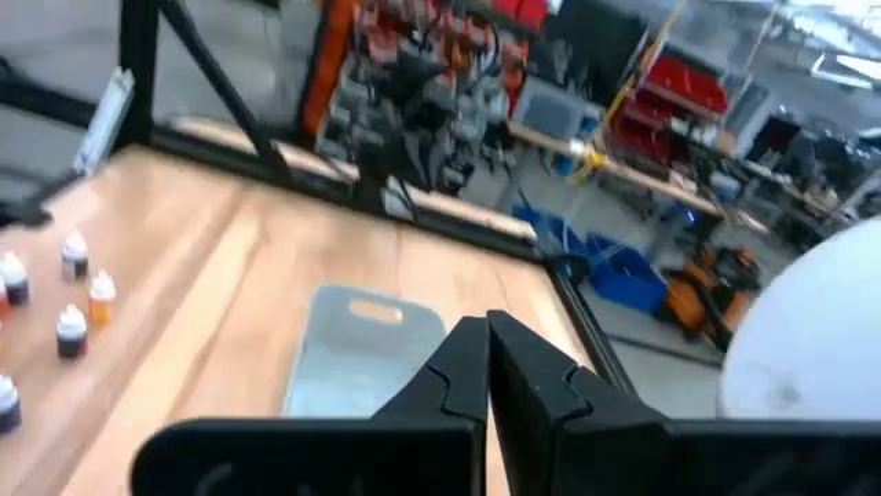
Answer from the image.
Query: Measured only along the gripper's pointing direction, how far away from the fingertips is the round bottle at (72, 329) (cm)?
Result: 21.3 cm.
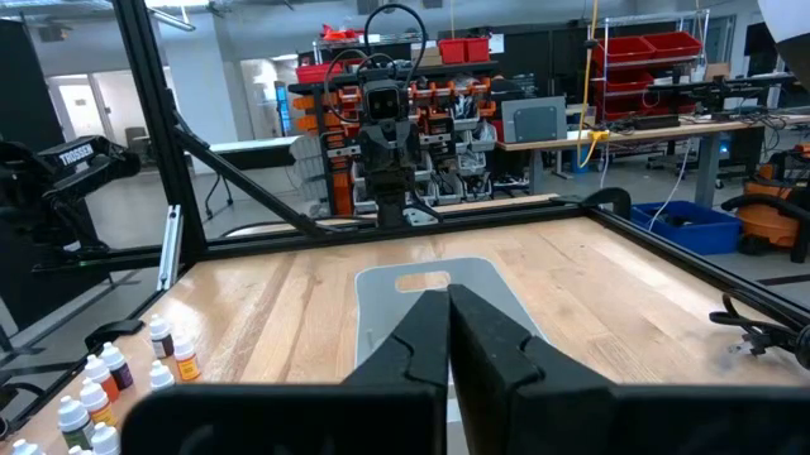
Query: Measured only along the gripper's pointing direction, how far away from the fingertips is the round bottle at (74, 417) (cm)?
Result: 15.3 cm.
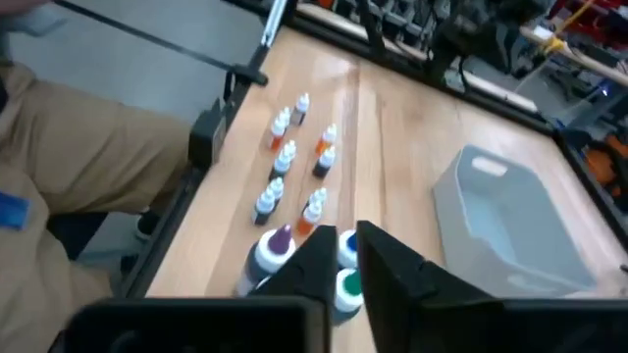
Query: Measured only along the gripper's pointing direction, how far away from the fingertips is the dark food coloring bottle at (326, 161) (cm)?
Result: 28.7 cm.
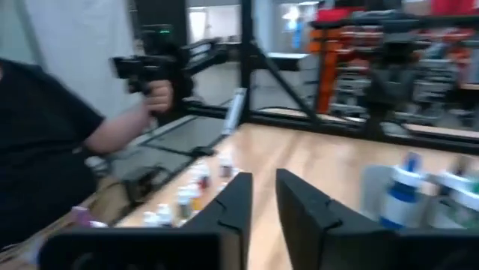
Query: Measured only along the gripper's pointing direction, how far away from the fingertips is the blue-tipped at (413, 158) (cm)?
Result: 17.6 cm.
